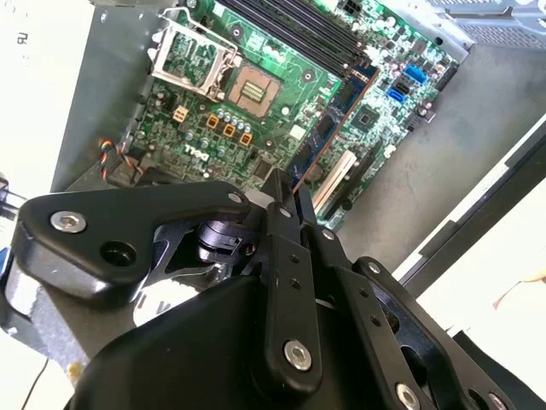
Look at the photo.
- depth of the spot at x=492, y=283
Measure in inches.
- ~19.2 inches
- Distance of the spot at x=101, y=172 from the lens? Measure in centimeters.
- ~29.0 centimeters
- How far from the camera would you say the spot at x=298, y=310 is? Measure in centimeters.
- ~7.4 centimeters
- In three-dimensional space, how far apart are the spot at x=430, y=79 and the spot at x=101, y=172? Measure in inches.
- ~12.3 inches
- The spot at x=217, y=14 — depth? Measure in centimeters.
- ~28.9 centimeters
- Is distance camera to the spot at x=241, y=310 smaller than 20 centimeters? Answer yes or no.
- yes
